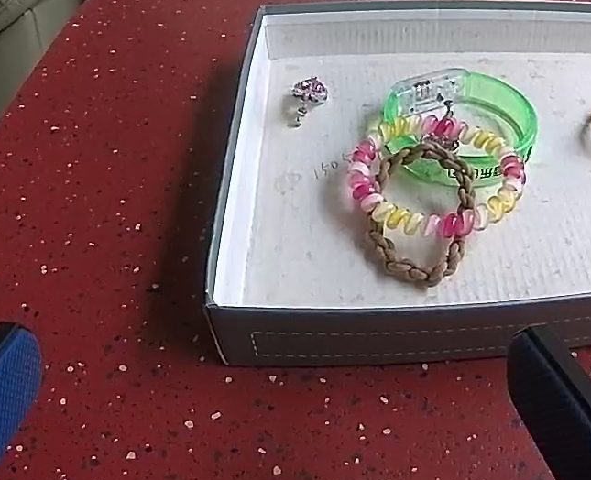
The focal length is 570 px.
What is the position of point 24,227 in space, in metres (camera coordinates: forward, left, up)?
(0.249, 0.129, 0.003)

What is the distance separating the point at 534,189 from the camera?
9.15 inches

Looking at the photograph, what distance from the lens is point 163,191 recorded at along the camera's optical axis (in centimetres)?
25.8

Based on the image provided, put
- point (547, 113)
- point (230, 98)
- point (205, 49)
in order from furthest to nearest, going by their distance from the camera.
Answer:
point (205, 49) > point (230, 98) > point (547, 113)

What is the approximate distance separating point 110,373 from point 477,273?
0.140 m

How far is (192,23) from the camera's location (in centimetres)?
38.0

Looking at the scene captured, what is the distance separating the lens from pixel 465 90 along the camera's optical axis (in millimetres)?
273

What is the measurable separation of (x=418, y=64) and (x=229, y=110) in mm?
112

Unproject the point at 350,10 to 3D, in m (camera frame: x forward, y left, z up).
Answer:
(0.303, -0.032, 0.130)

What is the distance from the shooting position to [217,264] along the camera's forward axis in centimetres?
18.1

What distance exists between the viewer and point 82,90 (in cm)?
33.1

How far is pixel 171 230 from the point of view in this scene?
24.1 centimetres

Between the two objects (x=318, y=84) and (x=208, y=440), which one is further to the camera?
(x=318, y=84)

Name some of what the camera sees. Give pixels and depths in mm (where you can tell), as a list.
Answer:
- pink-and-yellow spiral bracelet (373,200)
- braided brown bracelet (405,264)
- green bangle (491,106)
- shallow grey tray (359,346): 177 mm

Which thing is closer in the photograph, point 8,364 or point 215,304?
point 8,364

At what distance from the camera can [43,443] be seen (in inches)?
6.88

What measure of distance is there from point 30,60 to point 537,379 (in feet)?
3.070

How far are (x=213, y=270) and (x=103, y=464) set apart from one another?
7.6 centimetres
